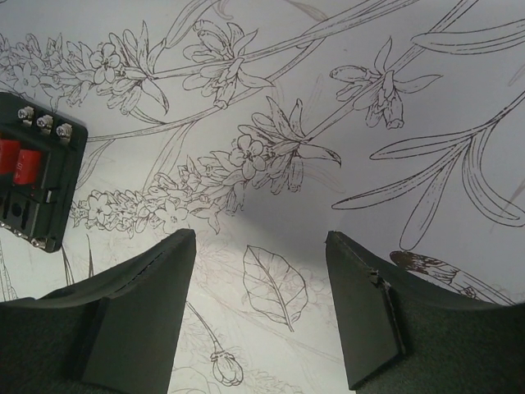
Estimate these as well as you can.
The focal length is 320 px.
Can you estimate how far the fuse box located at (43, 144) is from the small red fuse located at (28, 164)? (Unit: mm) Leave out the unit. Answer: 16
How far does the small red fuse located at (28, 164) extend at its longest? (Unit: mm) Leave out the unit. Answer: 20
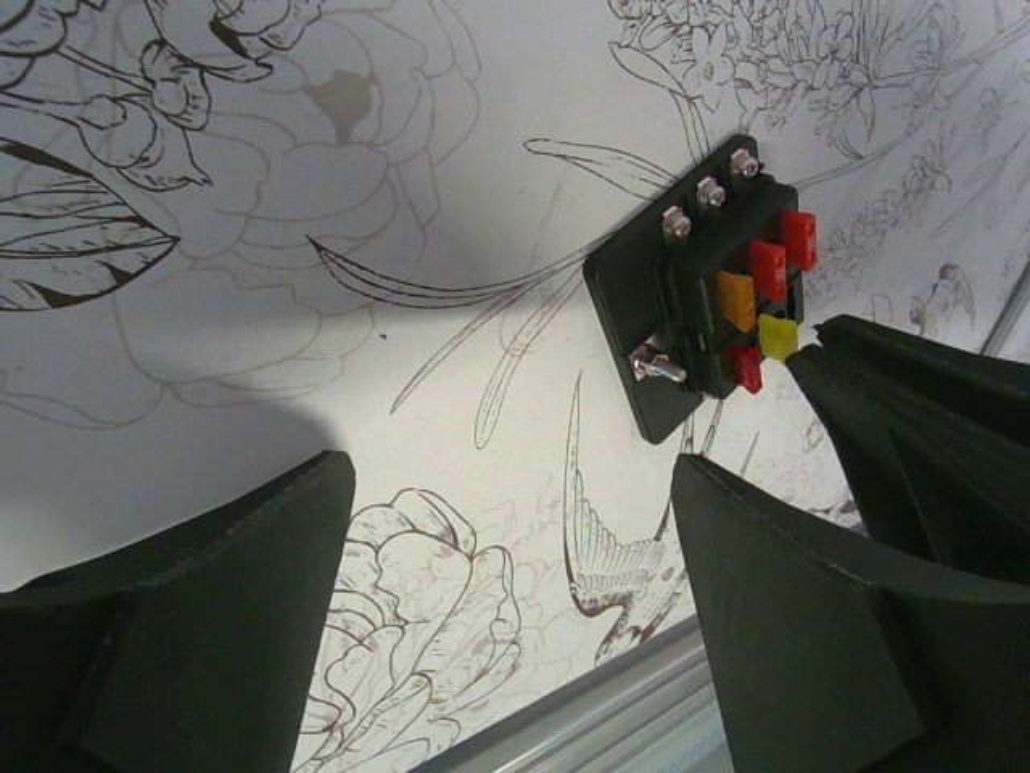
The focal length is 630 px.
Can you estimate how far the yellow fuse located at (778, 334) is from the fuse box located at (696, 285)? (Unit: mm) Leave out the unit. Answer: 39
